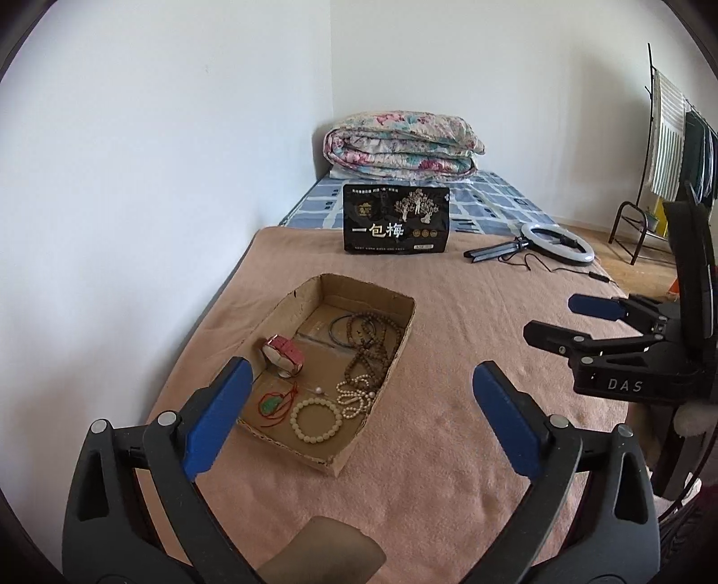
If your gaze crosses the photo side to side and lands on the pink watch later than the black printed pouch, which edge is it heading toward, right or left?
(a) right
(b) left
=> (b)
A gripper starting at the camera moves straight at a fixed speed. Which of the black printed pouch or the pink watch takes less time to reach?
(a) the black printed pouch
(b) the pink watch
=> (b)
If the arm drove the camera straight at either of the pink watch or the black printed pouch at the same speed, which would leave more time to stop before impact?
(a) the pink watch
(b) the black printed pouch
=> (b)
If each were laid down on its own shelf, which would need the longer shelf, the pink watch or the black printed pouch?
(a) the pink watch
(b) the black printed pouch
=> (b)
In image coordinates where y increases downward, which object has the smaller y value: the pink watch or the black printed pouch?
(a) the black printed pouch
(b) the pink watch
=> (a)
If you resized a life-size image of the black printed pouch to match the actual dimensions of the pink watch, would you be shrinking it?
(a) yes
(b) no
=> (a)
